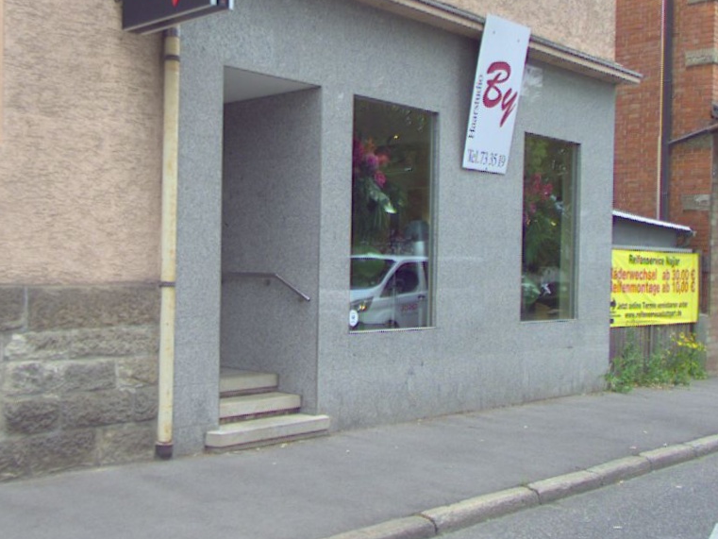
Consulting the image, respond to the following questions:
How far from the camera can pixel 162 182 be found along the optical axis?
6806 millimetres

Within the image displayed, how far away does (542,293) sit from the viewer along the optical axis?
11773 millimetres

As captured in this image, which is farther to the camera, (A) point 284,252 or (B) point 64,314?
(A) point 284,252

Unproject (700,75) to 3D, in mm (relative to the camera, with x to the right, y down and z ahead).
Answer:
(5032, -2832, 16019)

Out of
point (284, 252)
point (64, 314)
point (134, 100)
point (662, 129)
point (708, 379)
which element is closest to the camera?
point (64, 314)

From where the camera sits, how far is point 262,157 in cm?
871

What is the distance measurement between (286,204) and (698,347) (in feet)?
29.3

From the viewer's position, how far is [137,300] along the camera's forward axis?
658 cm

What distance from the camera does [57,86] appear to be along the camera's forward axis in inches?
238

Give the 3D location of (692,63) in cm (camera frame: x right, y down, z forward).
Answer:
(494, -303, 1607)

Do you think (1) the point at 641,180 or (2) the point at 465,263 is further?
(1) the point at 641,180

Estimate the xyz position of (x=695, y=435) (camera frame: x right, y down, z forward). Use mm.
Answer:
(3048, 1505, 9759)

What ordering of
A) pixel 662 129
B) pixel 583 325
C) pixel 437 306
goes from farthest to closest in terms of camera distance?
pixel 662 129, pixel 583 325, pixel 437 306

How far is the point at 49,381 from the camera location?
5.96m

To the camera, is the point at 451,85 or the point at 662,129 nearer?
the point at 451,85

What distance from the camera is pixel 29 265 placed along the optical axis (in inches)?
232

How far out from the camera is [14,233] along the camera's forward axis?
581cm

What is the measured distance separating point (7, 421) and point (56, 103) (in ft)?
6.79

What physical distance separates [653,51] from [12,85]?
12.8 metres

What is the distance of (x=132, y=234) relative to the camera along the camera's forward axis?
6606 mm

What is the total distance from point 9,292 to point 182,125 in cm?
194

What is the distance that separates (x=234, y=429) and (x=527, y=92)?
5.72m

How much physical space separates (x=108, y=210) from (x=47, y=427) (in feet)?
5.00
